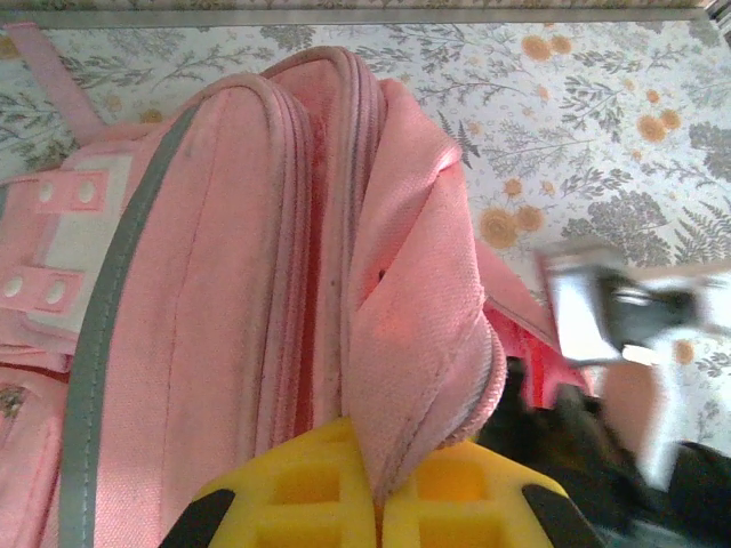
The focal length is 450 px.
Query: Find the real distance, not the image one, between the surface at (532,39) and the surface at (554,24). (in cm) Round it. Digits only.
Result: 5
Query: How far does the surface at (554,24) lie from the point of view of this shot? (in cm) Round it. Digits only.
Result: 58
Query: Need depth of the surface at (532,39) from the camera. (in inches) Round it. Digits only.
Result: 22
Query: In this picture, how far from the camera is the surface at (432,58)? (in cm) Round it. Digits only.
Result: 52
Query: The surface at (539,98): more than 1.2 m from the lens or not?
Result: No.
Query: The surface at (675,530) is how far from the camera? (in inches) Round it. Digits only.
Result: 6
